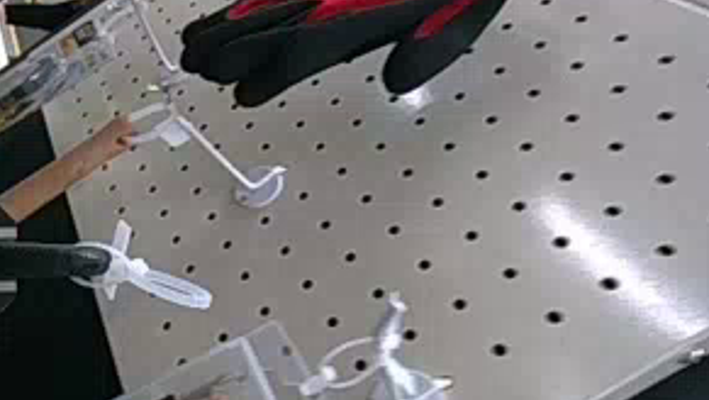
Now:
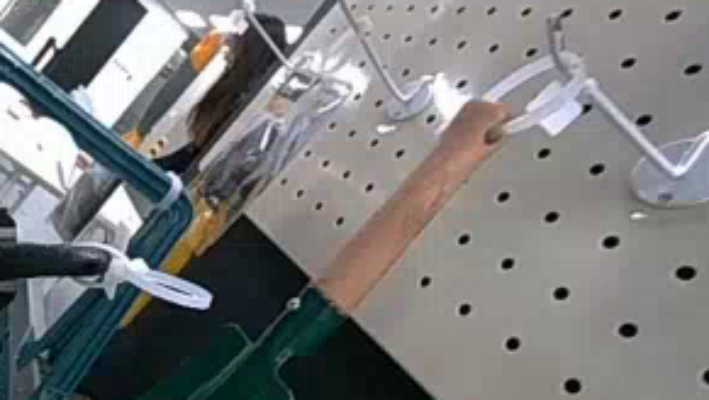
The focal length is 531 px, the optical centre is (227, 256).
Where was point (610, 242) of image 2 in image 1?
[212, 217]
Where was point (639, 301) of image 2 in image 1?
[202, 255]
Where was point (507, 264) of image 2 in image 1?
[165, 214]
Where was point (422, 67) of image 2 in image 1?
hidden
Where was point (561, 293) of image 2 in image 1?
[177, 240]
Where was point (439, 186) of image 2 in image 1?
[82, 163]
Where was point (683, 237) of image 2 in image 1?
[236, 226]
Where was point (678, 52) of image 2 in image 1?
[301, 110]
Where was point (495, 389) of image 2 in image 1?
[121, 286]
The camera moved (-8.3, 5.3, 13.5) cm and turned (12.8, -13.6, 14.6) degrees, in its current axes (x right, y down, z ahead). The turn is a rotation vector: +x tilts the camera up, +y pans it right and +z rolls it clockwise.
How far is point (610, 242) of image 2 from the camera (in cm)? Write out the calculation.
In image 1: (212, 217)
Lens distortion: small
Corrected for the turn = (212, 217) rotated by (-12.8, 13.6, -14.6) degrees = (345, 325)
Disparity in x = 345 − 610 = -265 px
Pixels from centre = 345 − 227 = 118 px
Depth = (focal length × move right − pixels from centre × move ahead) ÷ disparity = (531 × (-8.3) − 118 × 13.5) ÷ (-265) = (-4407.3 − 1593) ÷ (-265) = -6000.3 ÷ (-265) = 22.6 cm
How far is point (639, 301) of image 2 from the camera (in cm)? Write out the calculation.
In image 1: (202, 255)
Lens distortion: small
Corrected for the turn = (202, 255) rotated by (-12.8, 13.6, -14.6) degrees = (346, 366)
Disparity in x = 346 − 639 = -293 px
Pixels from centre = 346 − 227 = 119 px
Depth = (focal length × move right − pixels from centre × move ahead) ÷ disparity = (531 × (-8.3) − 119 × 13.5) ÷ (-293) = (-4407.3 − 1606.5) ÷ (-293) = -6013.8 ÷ (-293) = 20.5 cm
